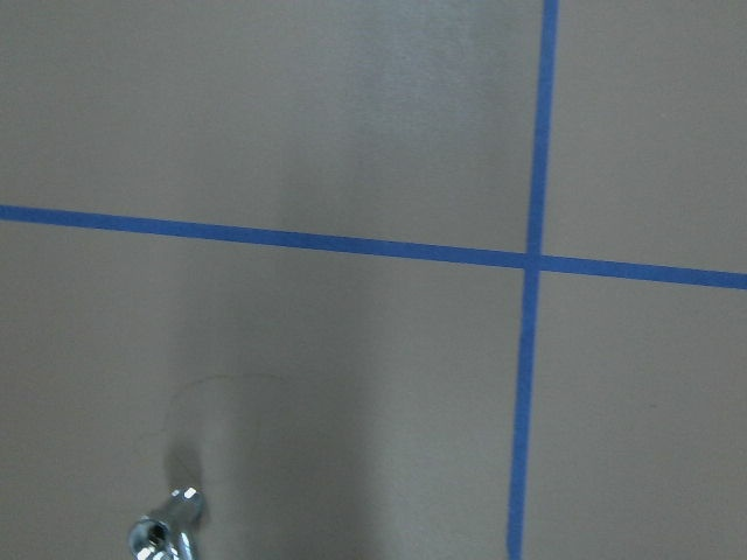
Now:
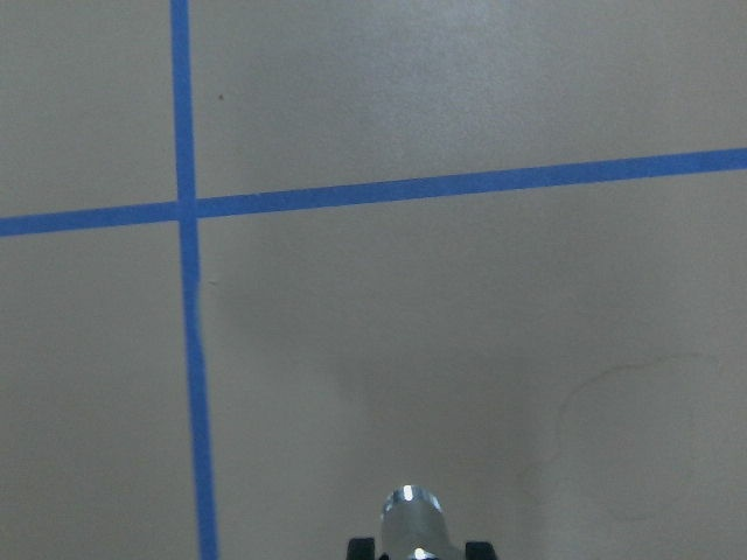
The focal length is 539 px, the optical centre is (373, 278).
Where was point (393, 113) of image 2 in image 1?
[99, 163]
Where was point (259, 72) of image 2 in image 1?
[9, 113]
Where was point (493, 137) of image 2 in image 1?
[166, 194]
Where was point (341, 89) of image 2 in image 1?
[65, 137]
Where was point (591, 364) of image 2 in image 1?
[201, 369]
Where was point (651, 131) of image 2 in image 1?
[276, 211]
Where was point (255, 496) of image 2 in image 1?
out of view
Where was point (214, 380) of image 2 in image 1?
out of view
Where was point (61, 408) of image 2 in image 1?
out of view
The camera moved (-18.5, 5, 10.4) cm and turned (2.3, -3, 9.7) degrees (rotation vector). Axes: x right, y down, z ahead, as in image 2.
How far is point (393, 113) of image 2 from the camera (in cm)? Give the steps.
In image 1: (99, 163)
Lens distortion: small
With the camera's turn undone = (99, 163) rotated by (-2.3, 3, -9.7) degrees = (122, 232)
Shift in x = 122 − 393 = -271 px
Pixels from centre = 122 − 373 = -251 px
Depth = (focal length × move right − pixels from centre × move ahead) / shift = (539 × (-18.5) − (-251) × 10.4) / (-271) = (-9971.5 − (-2610.4)) / (-271) = -7361.1 / (-271) = 27.2 cm
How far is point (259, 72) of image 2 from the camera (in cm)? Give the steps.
In image 1: (9, 113)
Lens distortion: small
With the camera's turn undone = (9, 113) rotated by (-2.3, 3, -9.7) degrees = (32, 200)
Shift in x = 32 − 259 = -227 px
Pixels from centre = 32 − 373 = -341 px
Depth = (focal length × move right − pixels from centre × move ahead) / shift = (539 × (-18.5) − (-341) × 10.4) / (-227) = (-9971.5 − (-3546.4)) / (-227) = -6425.1 / (-227) = 28.3 cm
